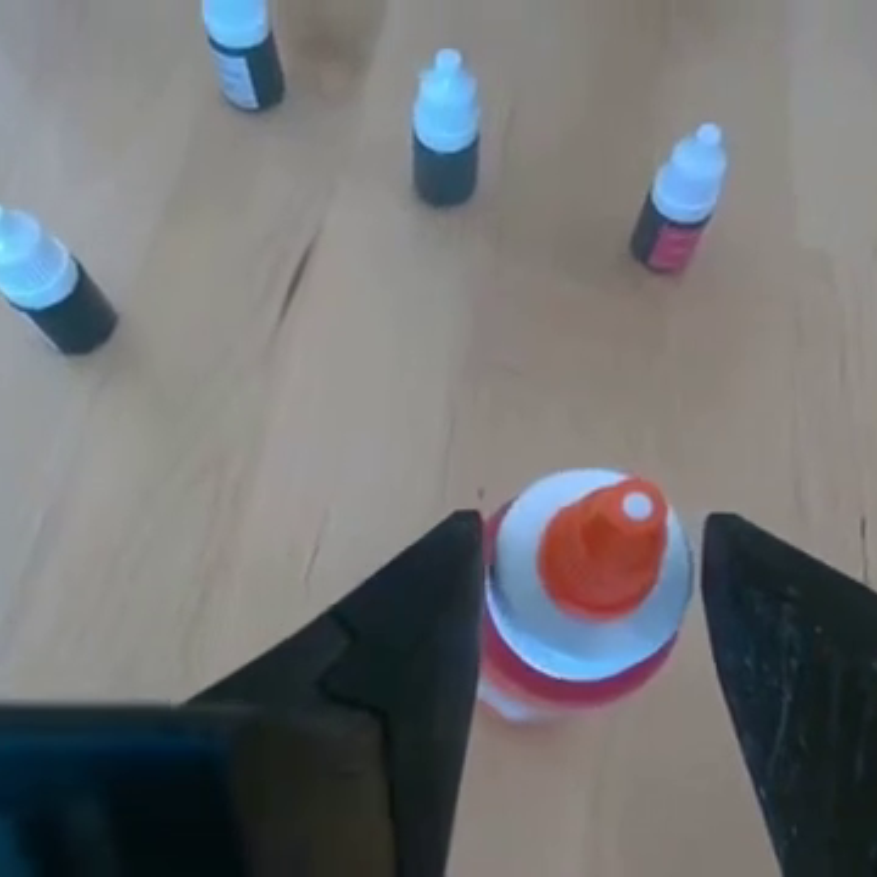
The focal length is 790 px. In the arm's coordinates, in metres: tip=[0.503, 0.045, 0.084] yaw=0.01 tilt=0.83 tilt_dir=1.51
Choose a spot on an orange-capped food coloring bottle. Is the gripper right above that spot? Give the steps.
Orange-capped food coloring bottle: at (583, 585)
Spot straight below the gripper: (600, 571)
Error right in the image: about -0.003 m
Error up in the image: about -0.003 m
Image right, in the arm's axes = (cos(yaw), sin(yaw)) = (cos(0.01), sin(0.01)) = (1.000, 0.010)
Image up, in the arm's axes = (-sin(yaw), cos(yaw)) = (-0.010, 1.000)
Move = error right * image right + error up * image up = -0.003 * (1.000, 0.010) + (-0.003) * (-0.010, 1.000) = (-0.003, -0.003) m
New position = tip + move = (0.503, 0.045) + (-0.003, -0.003) = (0.500, 0.042) m
Length of the move = sqrt((-0.003)^2 + (-0.003)^2) = 0.004 m
Lined up (within 0.02 m)? 0.004 < 0.02, so yes
